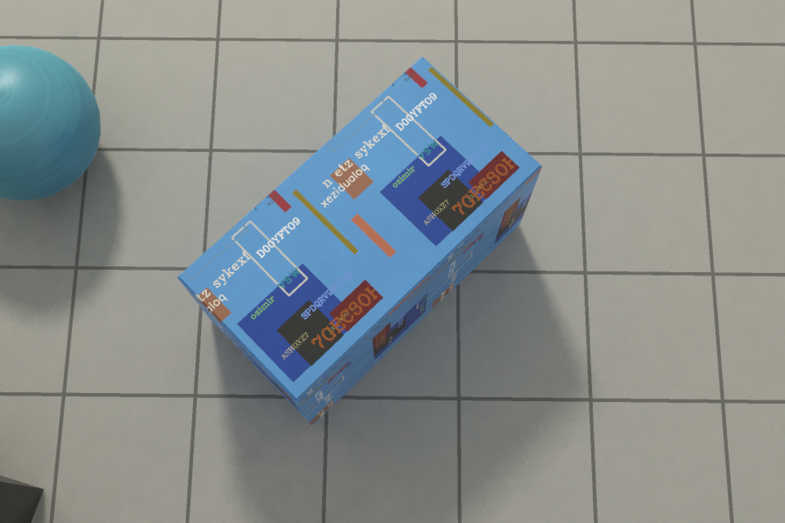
(1) If you stretched a string from the box seen at (365,239) straight to the spot at pixel (724,439), how long would it be?
(A) 0.271m (B) 0.183m
Solution: B
(2) Find the distance between the spot at pixel (450,175) and the spot at pixel (521,189).
(A) 0.048m (B) 0.029m (C) 0.132m (D) 0.079m
Solution: B
(3) Let me check the distance from the spot at pixel (419,239) to the spot at pixel (776,407).
(A) 0.335m (B) 0.181m
Solution: B
(4) Which one is more in the foreground, the spot at pixel (776,407) or the box seen at (365,239)?
(A) the spot at pixel (776,407) (B) the box seen at (365,239)
Solution: B
(5) camera to the spot at pixel (450,175) distance pls
(A) 0.392m (B) 0.260m (C) 0.172m (D) 0.591m
Solution: A
(6) how far away is the spot at pixel (319,280) from the camera in this shot
(A) 0.828m (B) 0.381m
Solution: B
(7) Please compute the straight-line distance between the spot at pixel (324,216) and the spot at pixel (319,280).
(A) 0.106m (B) 0.025m (C) 0.052m (D) 0.219m
Solution: B
